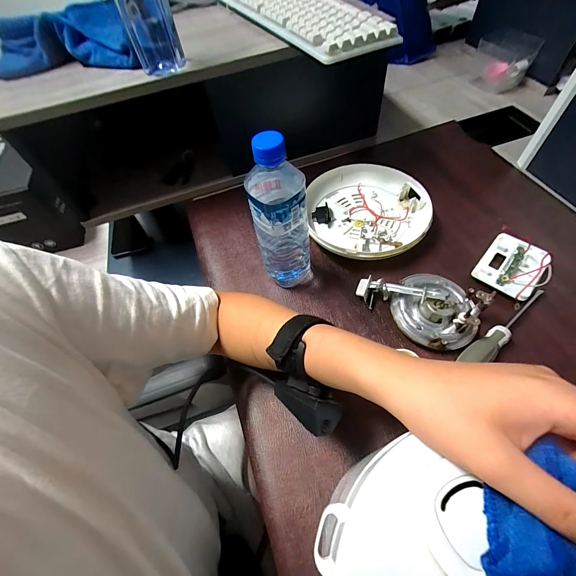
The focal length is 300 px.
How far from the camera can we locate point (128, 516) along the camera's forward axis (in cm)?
20.1

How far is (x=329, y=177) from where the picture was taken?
0.546m

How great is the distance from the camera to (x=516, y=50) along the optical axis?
0.709 m

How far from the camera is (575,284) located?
16.23 inches

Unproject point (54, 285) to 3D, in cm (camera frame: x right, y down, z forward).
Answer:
(-16.7, -0.2, 21.2)

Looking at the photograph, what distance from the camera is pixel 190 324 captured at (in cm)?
29.5

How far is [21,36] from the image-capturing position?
0.460 meters

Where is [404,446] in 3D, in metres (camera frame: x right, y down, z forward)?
(0.071, 0.097, 0.183)

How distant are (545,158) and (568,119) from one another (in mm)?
63

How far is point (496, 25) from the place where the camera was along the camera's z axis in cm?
75.3

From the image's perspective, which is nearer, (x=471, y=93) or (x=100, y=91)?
(x=100, y=91)

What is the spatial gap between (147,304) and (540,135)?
67.9cm

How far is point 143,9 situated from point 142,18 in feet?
0.033

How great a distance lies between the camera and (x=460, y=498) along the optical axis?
0.163 meters

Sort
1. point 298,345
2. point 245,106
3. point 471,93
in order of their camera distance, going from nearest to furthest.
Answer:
point 298,345, point 245,106, point 471,93

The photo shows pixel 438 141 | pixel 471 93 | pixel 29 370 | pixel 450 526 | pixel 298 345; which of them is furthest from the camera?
pixel 471 93

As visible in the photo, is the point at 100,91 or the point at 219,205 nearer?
the point at 100,91

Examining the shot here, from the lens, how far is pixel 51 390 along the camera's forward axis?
188mm

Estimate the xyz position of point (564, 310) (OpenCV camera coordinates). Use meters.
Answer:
(0.364, 0.030, 0.394)

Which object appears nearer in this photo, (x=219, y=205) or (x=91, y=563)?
(x=91, y=563)

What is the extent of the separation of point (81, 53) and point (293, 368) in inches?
21.51

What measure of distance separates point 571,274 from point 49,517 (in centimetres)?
60.3

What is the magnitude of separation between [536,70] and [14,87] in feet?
3.419
